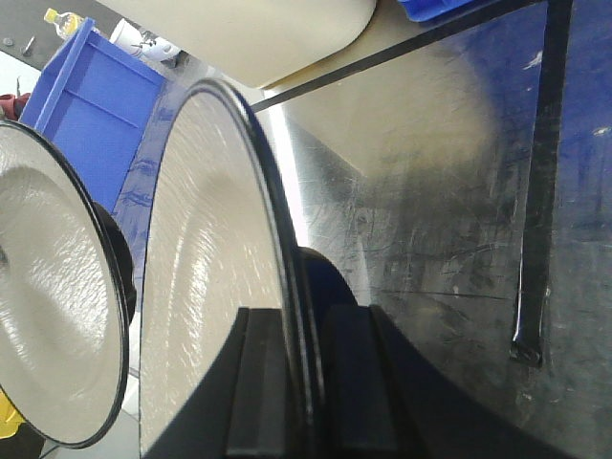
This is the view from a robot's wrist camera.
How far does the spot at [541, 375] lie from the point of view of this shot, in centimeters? I'd estimate 24.3 cm.
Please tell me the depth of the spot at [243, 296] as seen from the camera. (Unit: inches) 7.2 in or so.
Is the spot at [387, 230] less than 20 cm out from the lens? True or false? false
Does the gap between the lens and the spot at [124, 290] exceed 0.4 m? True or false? false
